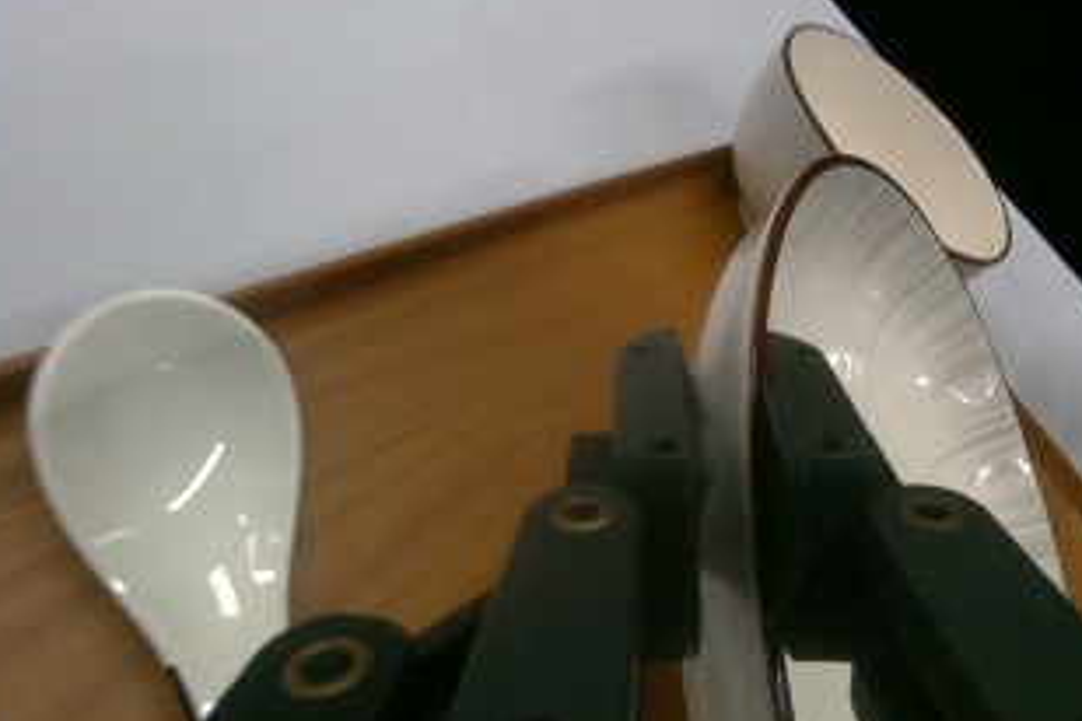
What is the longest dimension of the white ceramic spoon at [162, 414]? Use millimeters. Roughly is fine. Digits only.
65

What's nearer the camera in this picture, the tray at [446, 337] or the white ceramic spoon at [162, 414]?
white ceramic spoon

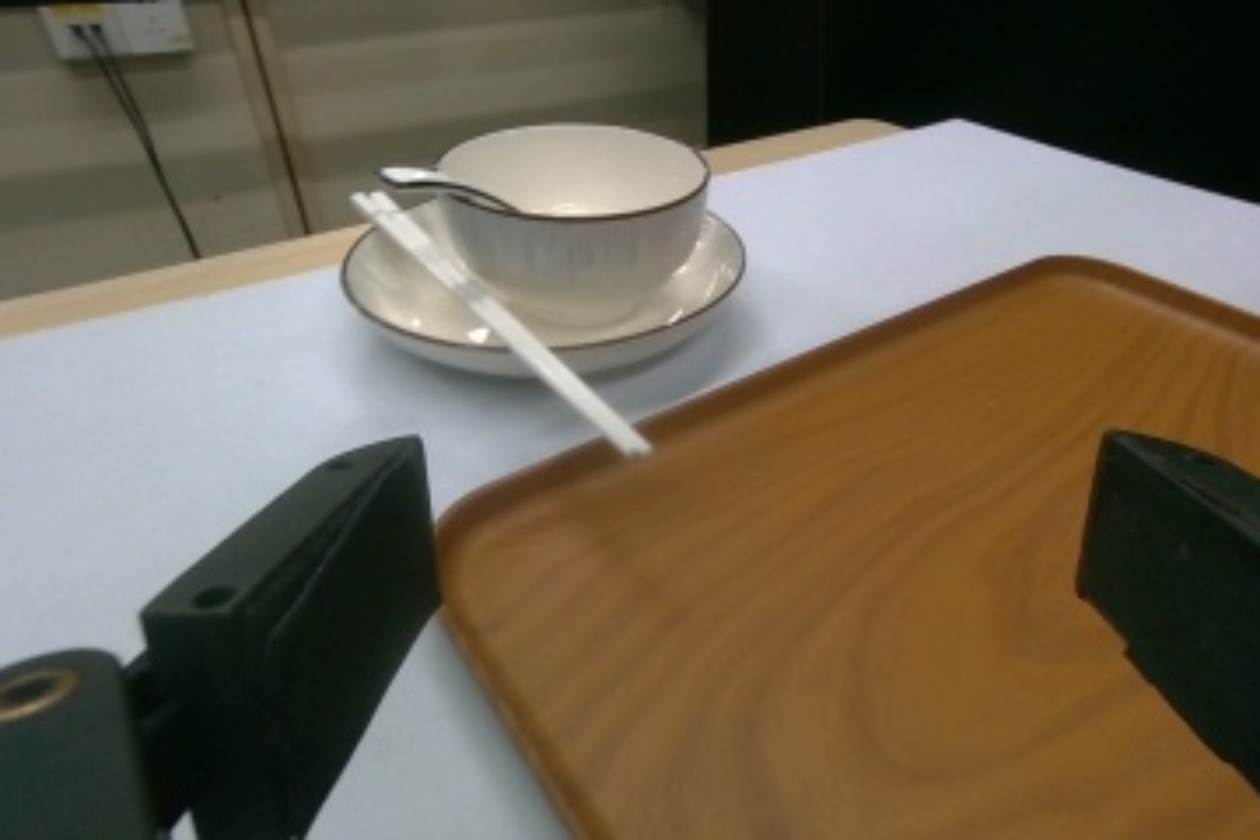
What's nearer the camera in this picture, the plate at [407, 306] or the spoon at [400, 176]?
spoon

